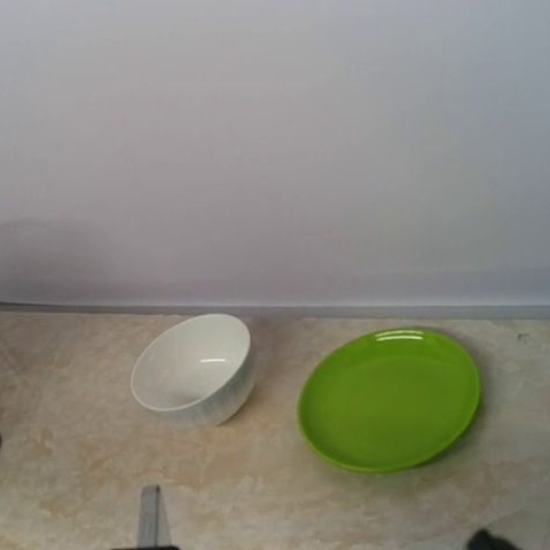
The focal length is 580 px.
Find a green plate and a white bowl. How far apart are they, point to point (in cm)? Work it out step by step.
Green plate: pixel (389, 401), depth ≈ 46.3 cm
White bowl: pixel (193, 377), depth ≈ 56.1 cm
Offset in the image plane ≈ 16.2 cm
Depth offset = 56.1 - 46.3 = 9.8 cm
Distance = sqrt(offset in the image plane^2 + depth offset^2) = sqrt(16.2^2 + 9.8^2) = 18.9 cm
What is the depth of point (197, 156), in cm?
58.0
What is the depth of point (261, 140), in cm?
53.1
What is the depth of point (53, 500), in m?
0.540
